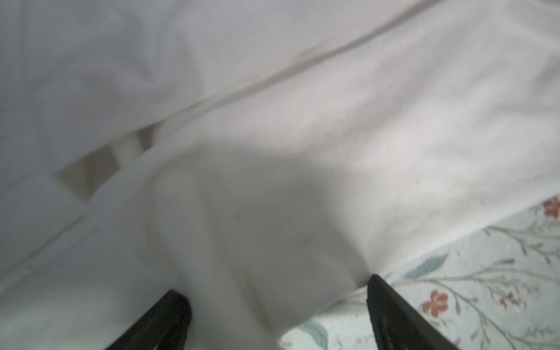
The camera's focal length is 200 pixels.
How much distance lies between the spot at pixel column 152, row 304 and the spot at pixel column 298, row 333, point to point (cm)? Approximately 7.7cm.
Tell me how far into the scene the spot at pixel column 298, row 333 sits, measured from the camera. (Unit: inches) It's roughly 4.2in from the lens.
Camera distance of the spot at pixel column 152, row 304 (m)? Roughly 0.097m.
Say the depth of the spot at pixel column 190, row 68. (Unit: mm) Approximately 88mm.
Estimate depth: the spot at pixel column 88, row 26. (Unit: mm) 85mm, roughly.
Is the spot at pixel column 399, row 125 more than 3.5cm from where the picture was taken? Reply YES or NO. YES.
